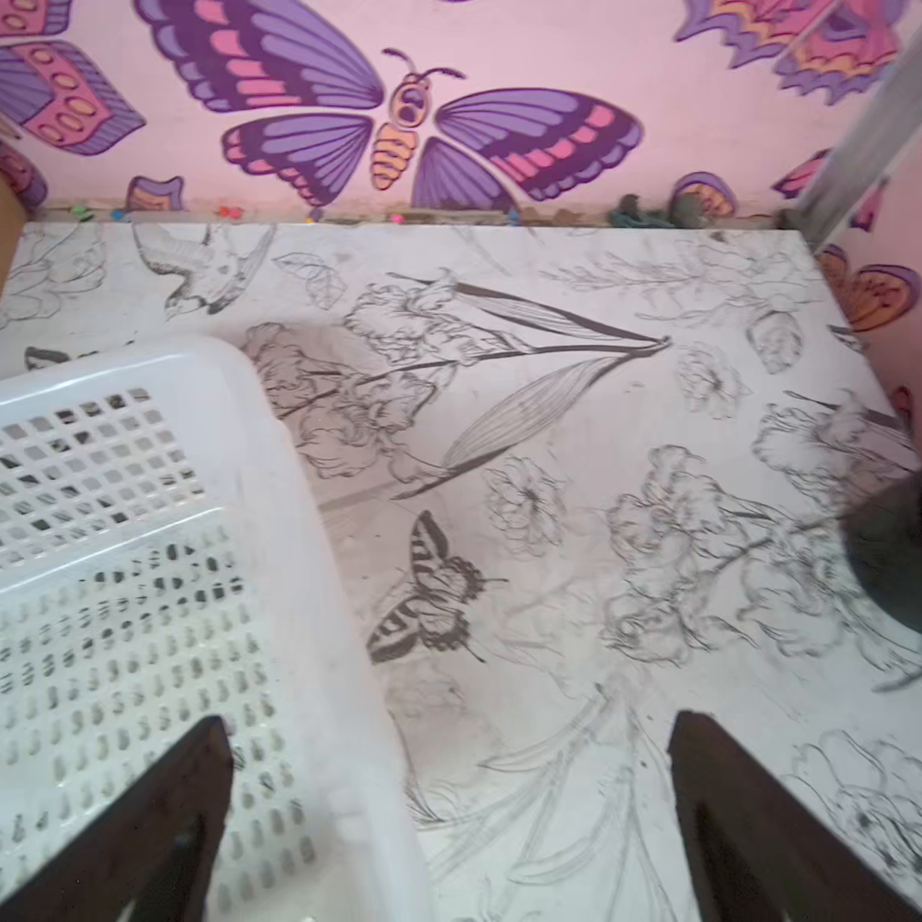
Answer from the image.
Prompt: Check the distance from my fingertips to the white perforated basket at [33, 565]. (in centimeters)
Response: 29.4 centimeters

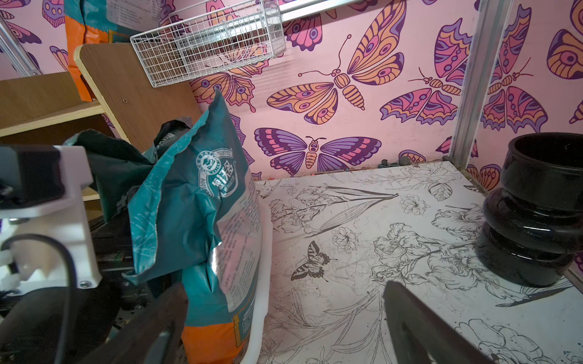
Prompt: Check the distance from my fingertips to the black pot at [515, 239]. (in centimeters)
Response: 34.6 centimeters

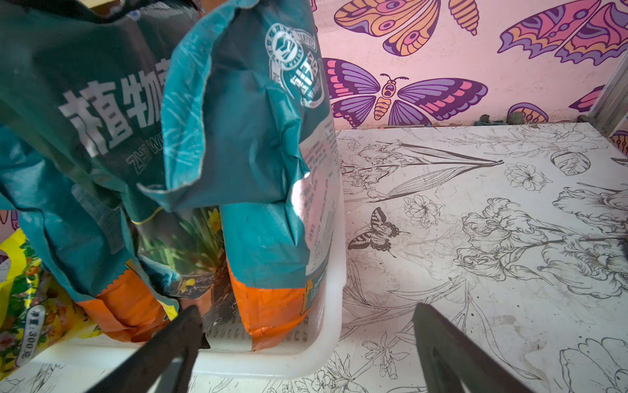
Prompt: Check the distance from my fingertips to the white plastic basket at [295, 359]. (in centimeters)
Response: 8.5 centimeters

